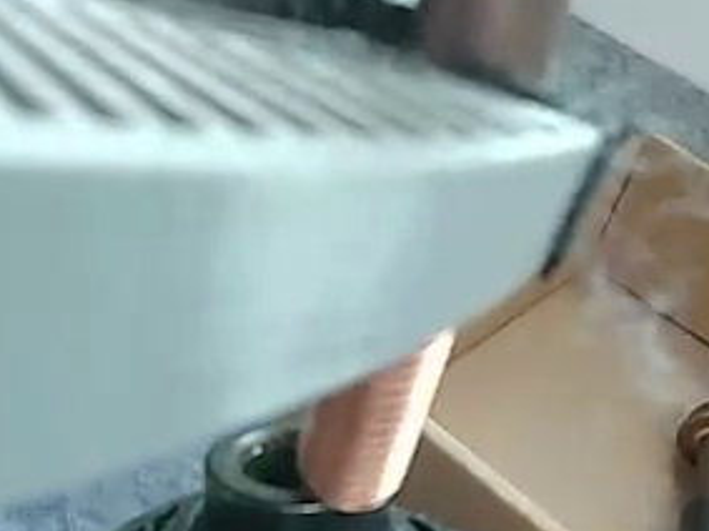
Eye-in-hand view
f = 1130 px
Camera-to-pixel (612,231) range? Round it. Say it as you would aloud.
Thirty-six centimetres.
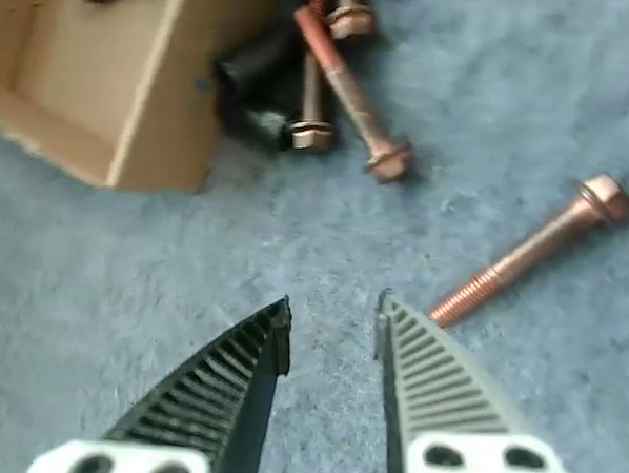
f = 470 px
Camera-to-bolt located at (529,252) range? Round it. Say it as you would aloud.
Sixteen centimetres.
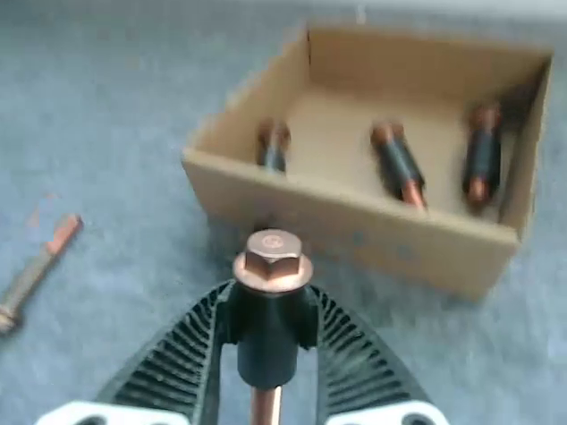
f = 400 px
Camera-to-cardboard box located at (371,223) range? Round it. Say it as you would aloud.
Seventeen centimetres.
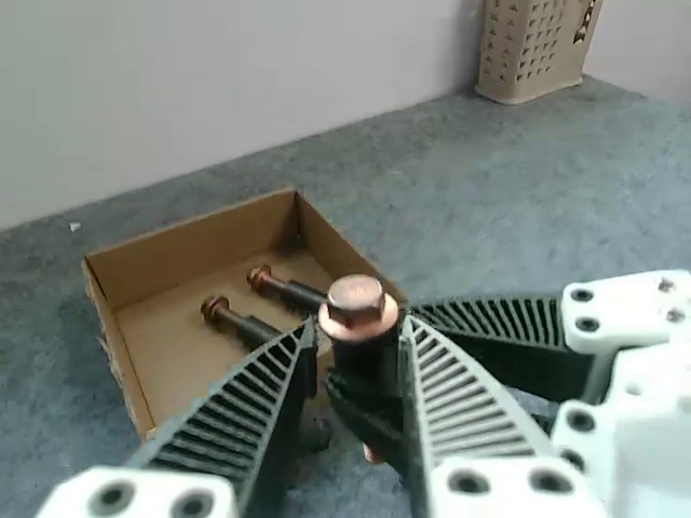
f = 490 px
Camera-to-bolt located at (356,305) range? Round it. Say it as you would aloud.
Thirteen centimetres.
